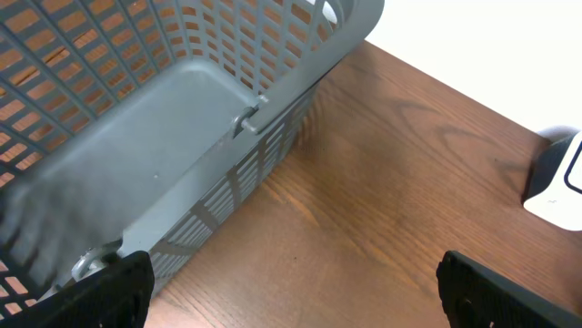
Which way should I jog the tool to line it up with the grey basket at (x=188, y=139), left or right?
left
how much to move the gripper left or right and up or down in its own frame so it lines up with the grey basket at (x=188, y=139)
left: 6.0 inches and down: 3.3 inches
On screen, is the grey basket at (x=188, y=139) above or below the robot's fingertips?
above
